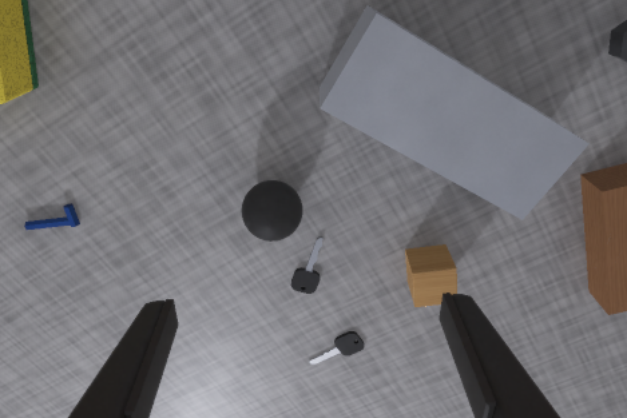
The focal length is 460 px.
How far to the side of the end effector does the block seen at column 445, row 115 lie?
0.081 m to the right

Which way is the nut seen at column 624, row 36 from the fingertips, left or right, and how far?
0.195 m to the right

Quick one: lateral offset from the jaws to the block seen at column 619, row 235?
0.219 m to the right

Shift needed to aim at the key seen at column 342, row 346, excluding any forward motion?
0.032 m to the right, 0.234 m down

